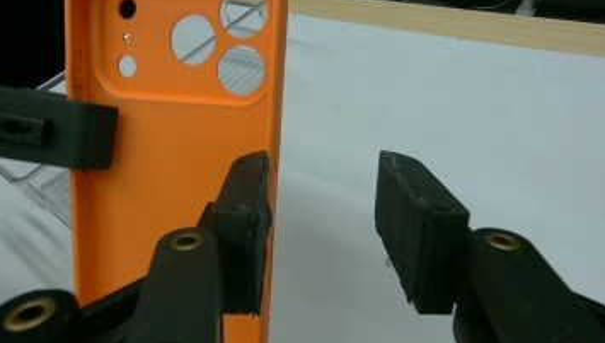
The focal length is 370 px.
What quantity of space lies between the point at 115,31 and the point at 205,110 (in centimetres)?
4.4

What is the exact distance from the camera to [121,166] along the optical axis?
134mm

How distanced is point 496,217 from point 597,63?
0.608 ft

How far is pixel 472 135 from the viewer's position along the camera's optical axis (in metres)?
0.279

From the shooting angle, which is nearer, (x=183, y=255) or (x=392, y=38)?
(x=183, y=255)

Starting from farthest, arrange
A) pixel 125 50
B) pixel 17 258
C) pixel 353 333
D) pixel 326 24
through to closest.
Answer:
1. pixel 326 24
2. pixel 17 258
3. pixel 353 333
4. pixel 125 50

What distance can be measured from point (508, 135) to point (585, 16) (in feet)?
5.094

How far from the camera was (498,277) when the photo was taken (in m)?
0.058

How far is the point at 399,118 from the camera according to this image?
0.996ft

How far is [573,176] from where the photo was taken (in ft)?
0.795

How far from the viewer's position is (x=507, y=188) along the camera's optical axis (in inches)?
9.64

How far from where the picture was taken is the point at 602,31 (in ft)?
1.202

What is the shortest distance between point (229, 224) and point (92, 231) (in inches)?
3.81

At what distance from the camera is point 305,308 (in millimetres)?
215

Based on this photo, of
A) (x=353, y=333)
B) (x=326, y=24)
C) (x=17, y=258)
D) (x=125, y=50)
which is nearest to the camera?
(x=125, y=50)

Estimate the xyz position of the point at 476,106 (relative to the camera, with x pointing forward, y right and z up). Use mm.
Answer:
(298, 139, 52)

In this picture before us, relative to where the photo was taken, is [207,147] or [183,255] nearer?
[183,255]

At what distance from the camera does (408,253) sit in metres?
0.075

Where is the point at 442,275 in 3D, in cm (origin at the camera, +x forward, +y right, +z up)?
(7.0, 2.6, -1.9)

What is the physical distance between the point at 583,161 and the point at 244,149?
238mm

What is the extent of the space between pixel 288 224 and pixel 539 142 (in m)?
0.186

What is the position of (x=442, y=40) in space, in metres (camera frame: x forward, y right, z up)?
(0.367, 0.139, 0.131)

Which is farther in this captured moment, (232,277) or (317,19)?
(317,19)
